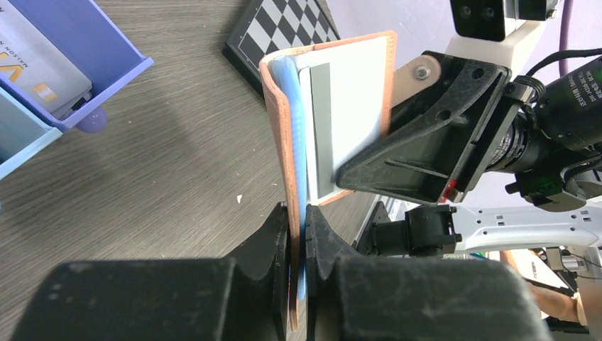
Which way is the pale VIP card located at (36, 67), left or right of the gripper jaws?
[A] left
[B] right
[A] left
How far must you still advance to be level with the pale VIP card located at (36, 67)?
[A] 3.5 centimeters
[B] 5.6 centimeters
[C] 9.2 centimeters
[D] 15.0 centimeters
[C] 9.2 centimeters
